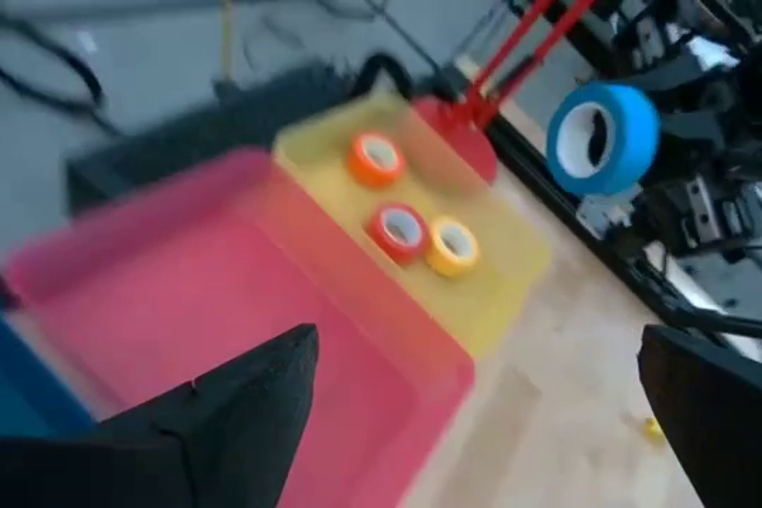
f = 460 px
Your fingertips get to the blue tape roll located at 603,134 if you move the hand 4 inches right, 1 inch up and 7 inches forward.
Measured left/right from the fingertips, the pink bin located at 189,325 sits 7 inches left.
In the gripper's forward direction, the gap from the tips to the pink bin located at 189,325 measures 8 inches.
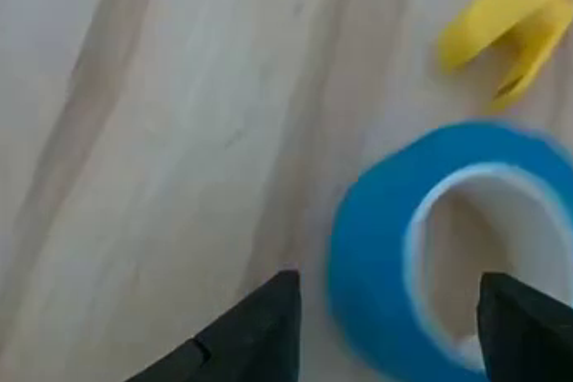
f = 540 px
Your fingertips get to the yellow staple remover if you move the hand 1 inch right, 2 inches up and 2 inches forward.
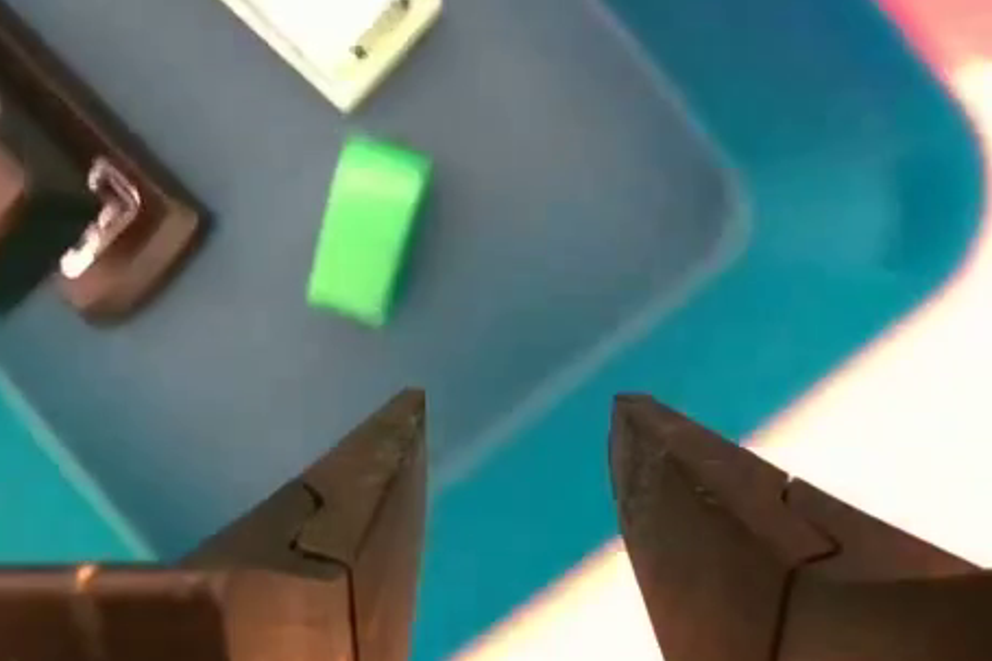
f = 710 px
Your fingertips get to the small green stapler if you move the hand 1 inch left, 1 inch up and 2 inches forward.
